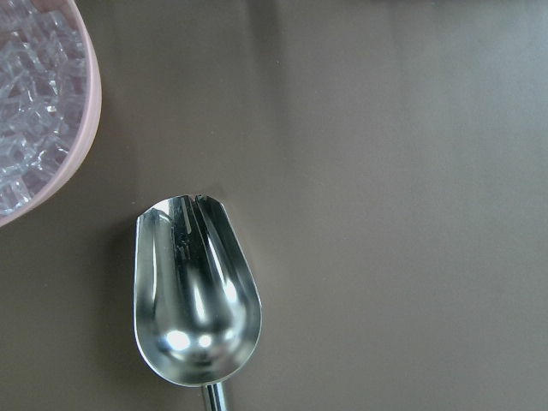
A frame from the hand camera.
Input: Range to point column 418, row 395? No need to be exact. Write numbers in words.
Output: Thirty-seven centimetres.
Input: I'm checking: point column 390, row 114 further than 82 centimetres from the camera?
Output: No.
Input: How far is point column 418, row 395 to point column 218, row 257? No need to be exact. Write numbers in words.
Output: Twenty-three centimetres.
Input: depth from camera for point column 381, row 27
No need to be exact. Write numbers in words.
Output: Thirty-five centimetres.
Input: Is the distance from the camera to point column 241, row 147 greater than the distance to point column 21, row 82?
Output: Yes.
